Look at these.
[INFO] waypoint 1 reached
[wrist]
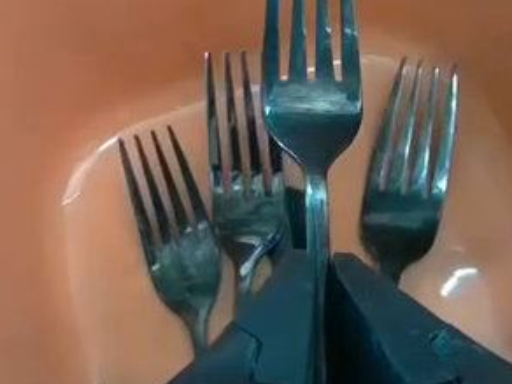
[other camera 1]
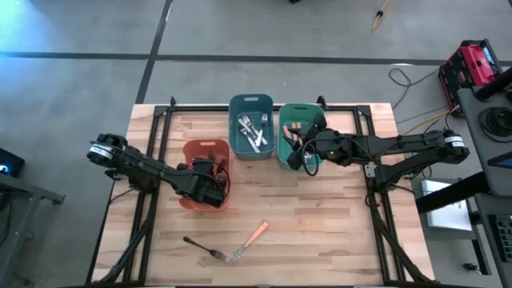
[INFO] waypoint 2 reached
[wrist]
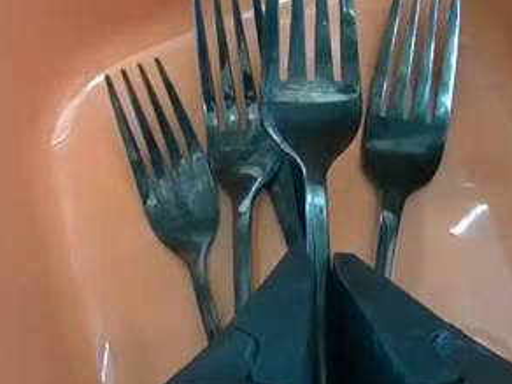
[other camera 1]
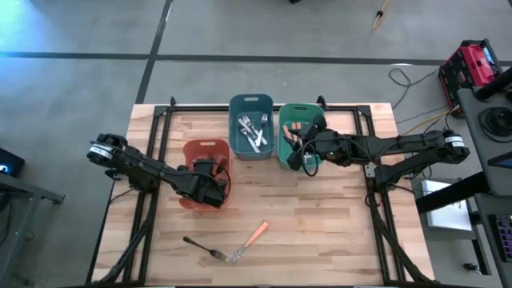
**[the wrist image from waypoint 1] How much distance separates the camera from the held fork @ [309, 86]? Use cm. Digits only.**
12.1

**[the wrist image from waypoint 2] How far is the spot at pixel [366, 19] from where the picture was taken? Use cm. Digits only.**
18.4

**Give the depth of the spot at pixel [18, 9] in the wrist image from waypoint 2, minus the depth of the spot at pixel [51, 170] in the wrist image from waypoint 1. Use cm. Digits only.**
-2.7

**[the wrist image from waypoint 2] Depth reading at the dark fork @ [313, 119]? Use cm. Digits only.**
11.7

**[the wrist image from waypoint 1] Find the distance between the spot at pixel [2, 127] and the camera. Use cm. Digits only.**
16.9

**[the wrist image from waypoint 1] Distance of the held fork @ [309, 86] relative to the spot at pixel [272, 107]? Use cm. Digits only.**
0.9

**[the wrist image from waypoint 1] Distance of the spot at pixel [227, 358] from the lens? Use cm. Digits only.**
6.5

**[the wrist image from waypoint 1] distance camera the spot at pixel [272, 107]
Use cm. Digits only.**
12.0

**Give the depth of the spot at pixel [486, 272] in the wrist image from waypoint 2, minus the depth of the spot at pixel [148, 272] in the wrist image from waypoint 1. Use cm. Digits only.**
-2.5

